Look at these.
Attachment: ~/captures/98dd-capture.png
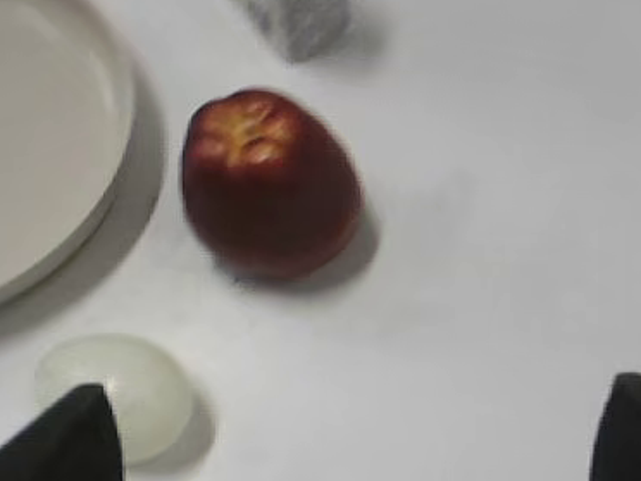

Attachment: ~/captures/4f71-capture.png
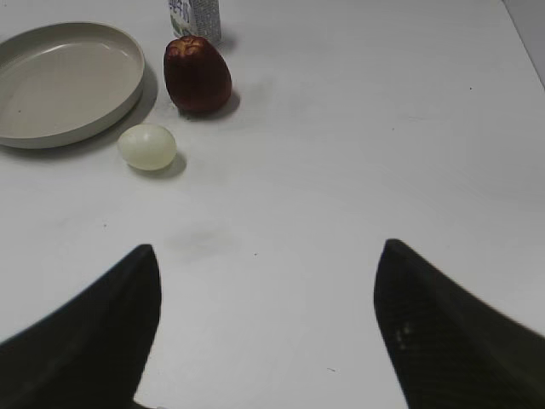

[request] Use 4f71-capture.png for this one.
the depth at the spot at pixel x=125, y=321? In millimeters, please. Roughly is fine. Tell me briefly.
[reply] Approximately 95 mm.
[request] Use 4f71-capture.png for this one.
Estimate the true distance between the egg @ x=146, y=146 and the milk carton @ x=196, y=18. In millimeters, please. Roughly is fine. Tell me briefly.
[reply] I get 195 mm.
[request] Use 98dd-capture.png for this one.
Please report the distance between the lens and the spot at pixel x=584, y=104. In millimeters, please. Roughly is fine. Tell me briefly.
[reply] The spot at pixel x=584, y=104 sits about 338 mm away.
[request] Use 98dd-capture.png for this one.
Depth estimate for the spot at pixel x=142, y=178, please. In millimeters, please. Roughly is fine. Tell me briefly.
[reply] Depth: 348 mm.
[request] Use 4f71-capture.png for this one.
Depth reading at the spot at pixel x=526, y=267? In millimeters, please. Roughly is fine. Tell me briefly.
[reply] Maybe 336 mm.
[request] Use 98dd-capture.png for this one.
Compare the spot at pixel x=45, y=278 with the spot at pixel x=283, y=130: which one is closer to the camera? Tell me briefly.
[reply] The spot at pixel x=283, y=130, it seems.
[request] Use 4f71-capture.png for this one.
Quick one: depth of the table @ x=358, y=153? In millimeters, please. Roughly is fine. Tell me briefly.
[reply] The camera is 415 mm from the table @ x=358, y=153.
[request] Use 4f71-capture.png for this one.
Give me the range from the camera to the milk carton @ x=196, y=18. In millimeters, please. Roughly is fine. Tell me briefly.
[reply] The milk carton @ x=196, y=18 sits about 486 mm away.
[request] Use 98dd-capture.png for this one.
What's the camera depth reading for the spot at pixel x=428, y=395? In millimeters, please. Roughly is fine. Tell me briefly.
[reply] Somewhere near 294 mm.
